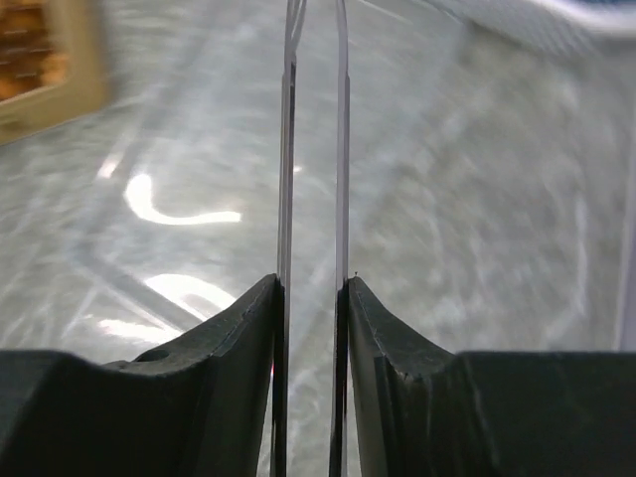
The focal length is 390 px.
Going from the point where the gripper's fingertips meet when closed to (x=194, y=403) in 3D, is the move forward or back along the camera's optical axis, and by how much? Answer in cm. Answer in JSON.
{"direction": "back", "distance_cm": 9.0}

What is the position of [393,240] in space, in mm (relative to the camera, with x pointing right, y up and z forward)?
(61, -4, 352)

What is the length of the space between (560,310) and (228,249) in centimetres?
30.1

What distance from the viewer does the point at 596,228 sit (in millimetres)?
335

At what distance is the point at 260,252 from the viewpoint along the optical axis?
14.35 inches

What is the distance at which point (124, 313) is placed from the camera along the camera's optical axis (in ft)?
1.229

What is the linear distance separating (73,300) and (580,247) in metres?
0.476

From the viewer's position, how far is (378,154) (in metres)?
0.361

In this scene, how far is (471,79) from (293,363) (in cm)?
30.6

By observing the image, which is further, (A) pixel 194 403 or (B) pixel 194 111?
(B) pixel 194 111

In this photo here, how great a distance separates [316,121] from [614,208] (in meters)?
0.275

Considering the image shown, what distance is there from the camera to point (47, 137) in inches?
15.76

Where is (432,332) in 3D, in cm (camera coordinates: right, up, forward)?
(9.4, -8.4, 34.2)

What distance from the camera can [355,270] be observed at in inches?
13.93

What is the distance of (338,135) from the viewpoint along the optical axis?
0.366 meters

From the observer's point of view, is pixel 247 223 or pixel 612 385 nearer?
pixel 612 385

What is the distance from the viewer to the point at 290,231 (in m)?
0.363

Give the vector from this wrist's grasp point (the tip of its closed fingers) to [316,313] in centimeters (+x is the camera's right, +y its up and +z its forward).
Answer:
(-0.3, -5.1, 20.5)

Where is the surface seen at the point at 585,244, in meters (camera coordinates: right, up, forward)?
(0.226, -0.007, 0.335)

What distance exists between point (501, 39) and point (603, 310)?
0.257 m

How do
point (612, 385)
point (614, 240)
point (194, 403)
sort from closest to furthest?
point (612, 385), point (194, 403), point (614, 240)

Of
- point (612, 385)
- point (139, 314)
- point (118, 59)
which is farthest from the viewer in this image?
point (118, 59)

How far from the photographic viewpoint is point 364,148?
36.2 centimetres

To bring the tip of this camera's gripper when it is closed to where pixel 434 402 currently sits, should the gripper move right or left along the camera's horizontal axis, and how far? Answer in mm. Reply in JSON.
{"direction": "right", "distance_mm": 17}

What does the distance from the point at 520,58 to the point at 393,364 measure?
37.8 centimetres

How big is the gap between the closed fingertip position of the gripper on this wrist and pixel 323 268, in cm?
20.8

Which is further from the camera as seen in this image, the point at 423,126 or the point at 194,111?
the point at 194,111
